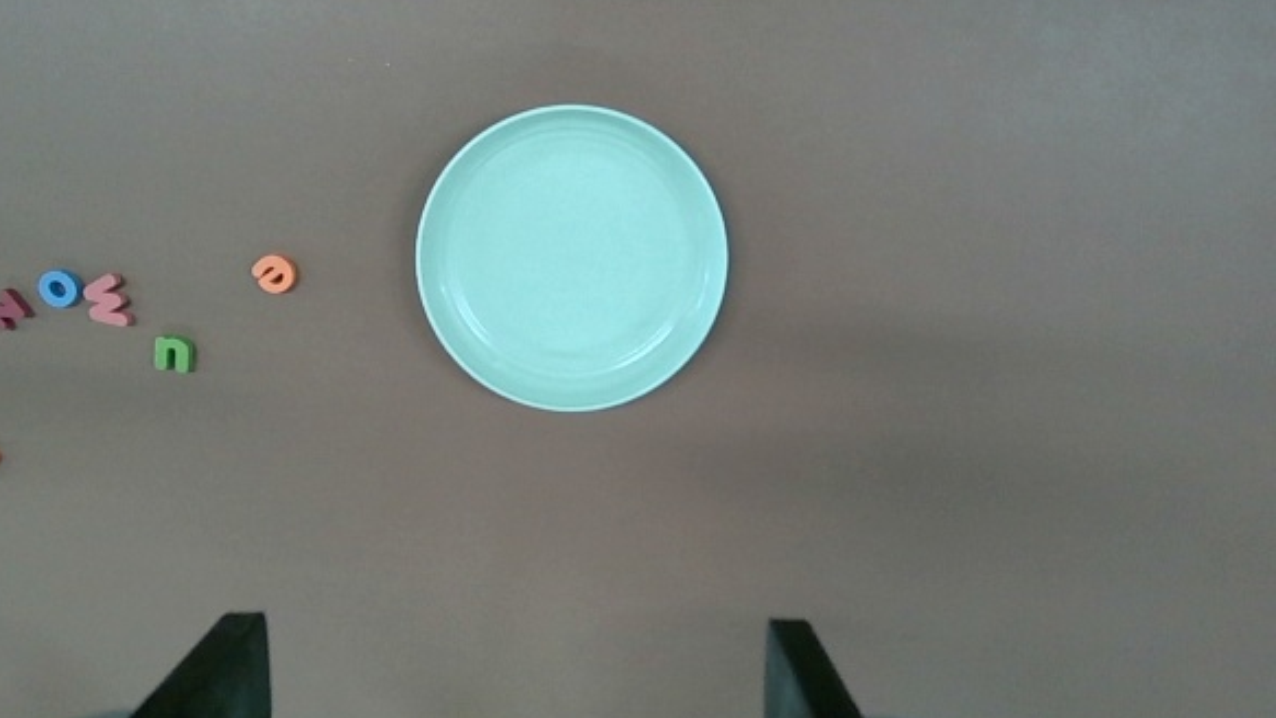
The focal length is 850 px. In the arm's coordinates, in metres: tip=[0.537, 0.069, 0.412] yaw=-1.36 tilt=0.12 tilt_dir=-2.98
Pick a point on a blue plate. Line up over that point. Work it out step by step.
Blue plate: pixel (572, 233)
Spot straight below the gripper: (562, 274)
Gap right in the image ~ 0.007 m
Gap up in the image ~ 0.028 m
Image right, in the arm's axes = (cos(yaw), sin(yaw)) = (cos(-1.36), sin(-1.36)) = (0.209, -0.978)
Image up, in the arm's axes = (-sin(yaw), cos(yaw)) = (0.978, 0.209)
Move = gap right * image right + gap up * image up = 0.007 * (0.209, -0.978) + 0.028 * (0.978, 0.209) = (0.029, -0.001) m
Goal = tip + move = (0.537, 0.069) + (0.029, -0.001) = (0.566, 0.068) m
Length of the move = sqrt(0.029**2 + (-0.001)**2) = 0.029 m
Lined up already (within 0.02 m)? 0.029 >= 0.02, so no
